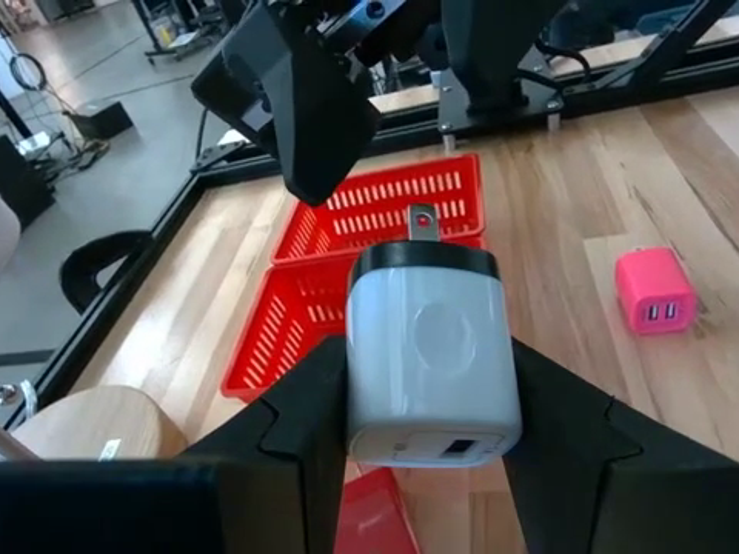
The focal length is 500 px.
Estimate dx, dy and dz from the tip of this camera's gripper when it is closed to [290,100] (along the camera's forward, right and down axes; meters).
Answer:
(0.047, -0.036, -0.075)

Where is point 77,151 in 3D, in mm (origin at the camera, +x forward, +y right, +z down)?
(3648, -2141, -921)

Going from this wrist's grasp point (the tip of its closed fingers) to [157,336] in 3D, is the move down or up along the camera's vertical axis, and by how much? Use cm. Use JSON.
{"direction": "down", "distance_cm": 3.2}

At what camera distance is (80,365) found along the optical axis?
42.8cm

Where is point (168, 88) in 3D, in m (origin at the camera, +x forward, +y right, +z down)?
(4.478, -1.806, -1.694)

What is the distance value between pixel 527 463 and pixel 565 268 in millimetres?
303

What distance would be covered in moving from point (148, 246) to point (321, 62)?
0.416 m

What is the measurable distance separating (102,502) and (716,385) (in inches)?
12.18

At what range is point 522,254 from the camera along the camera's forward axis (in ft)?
1.262

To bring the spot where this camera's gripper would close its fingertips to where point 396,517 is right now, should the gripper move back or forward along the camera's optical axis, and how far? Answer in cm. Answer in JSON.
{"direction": "forward", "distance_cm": 12.4}

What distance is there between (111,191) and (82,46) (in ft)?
7.158

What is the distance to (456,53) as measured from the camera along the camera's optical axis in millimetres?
107

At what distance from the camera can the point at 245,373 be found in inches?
11.74

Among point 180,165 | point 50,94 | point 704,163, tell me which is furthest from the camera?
point 50,94

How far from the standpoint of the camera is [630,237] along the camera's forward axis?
364 millimetres

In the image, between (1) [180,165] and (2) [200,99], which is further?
(1) [180,165]

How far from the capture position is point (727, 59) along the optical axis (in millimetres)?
480

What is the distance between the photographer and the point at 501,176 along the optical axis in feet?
1.556

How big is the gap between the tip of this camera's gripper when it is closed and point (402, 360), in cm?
2.5

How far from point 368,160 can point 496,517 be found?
0.423 metres

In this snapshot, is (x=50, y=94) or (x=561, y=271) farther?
(x=50, y=94)

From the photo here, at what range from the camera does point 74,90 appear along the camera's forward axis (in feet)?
13.602

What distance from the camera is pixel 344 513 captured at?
241 mm

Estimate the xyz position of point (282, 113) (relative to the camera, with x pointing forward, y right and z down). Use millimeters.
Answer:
(157, -27, -52)

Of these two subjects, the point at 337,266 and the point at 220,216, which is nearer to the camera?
the point at 337,266

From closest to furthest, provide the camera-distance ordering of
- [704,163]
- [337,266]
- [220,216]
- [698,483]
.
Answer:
[698,483], [337,266], [704,163], [220,216]

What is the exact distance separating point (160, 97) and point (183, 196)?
14.278 feet
